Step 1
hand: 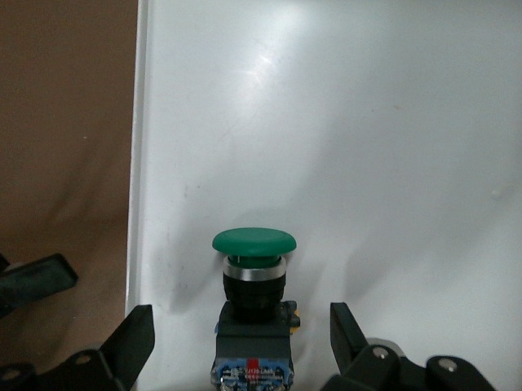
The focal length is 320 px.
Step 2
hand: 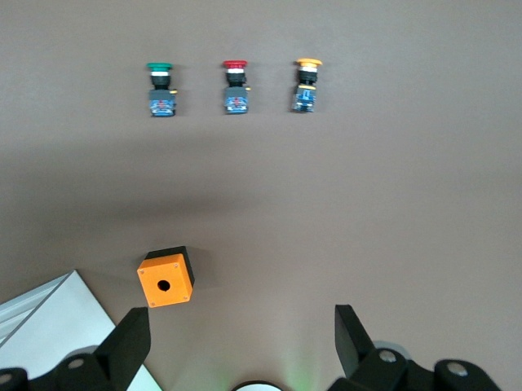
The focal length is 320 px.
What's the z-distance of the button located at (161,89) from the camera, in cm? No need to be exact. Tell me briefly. About 48 cm.
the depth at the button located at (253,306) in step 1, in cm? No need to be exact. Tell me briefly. The depth is 18 cm.
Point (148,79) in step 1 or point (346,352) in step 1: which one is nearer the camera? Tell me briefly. Looks like point (346,352) in step 1.
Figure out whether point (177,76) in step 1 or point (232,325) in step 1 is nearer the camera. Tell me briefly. Point (232,325) in step 1, I think.
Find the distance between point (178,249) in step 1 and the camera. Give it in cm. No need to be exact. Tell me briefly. 23 cm, roughly.
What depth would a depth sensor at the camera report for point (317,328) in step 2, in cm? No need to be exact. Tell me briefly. The depth is 65 cm.
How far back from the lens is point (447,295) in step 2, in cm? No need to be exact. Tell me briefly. Point (447,295) in step 2 sits about 64 cm away.
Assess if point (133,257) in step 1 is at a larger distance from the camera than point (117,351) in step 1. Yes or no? yes
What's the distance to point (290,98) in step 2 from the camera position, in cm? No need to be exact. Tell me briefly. Depth: 51 cm.
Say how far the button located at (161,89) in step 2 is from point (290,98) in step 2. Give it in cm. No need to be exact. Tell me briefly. ~20 cm
